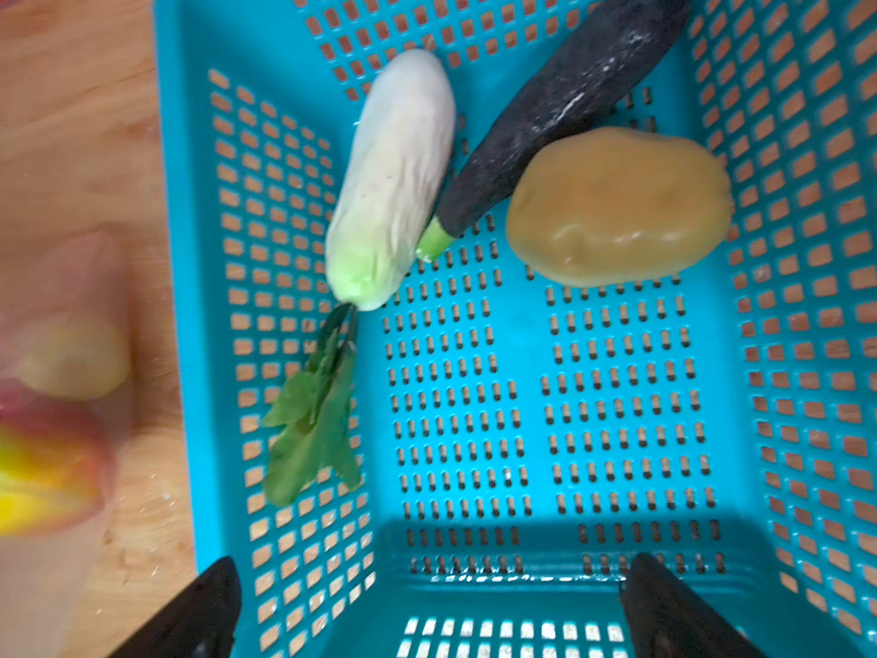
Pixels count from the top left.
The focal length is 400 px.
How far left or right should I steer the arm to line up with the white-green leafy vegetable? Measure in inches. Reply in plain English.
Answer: For the white-green leafy vegetable: 0.8 inches to the left.
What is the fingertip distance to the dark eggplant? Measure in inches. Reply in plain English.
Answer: That's about 7.7 inches.
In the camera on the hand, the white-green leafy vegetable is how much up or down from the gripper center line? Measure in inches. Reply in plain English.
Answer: I'd say 2.5 inches up.
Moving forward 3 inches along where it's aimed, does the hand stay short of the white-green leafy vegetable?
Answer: Yes
